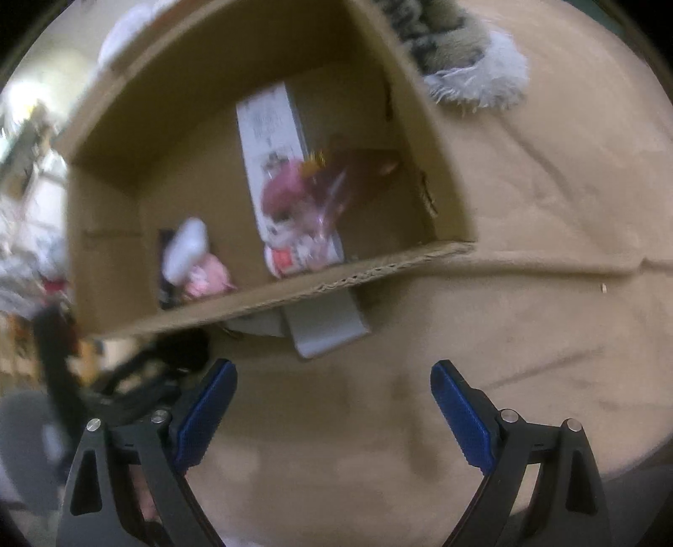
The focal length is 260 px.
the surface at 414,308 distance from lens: 15.1 cm
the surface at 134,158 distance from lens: 18.8 cm
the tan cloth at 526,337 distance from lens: 12.4 cm
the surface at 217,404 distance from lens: 8.8 cm
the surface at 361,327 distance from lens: 14.4 cm
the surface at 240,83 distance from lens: 15.4 cm
